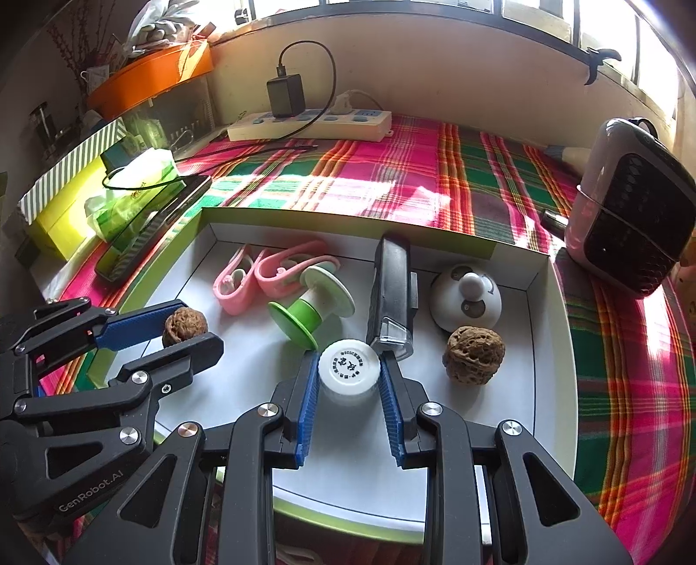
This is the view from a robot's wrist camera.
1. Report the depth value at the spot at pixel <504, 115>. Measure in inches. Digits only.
12.0
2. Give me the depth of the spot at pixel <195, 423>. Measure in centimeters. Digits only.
6.7
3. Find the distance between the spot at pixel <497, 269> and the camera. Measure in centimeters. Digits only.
14.2
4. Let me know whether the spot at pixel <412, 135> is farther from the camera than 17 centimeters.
Yes
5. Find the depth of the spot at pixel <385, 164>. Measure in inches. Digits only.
10.2
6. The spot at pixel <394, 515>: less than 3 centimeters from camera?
No
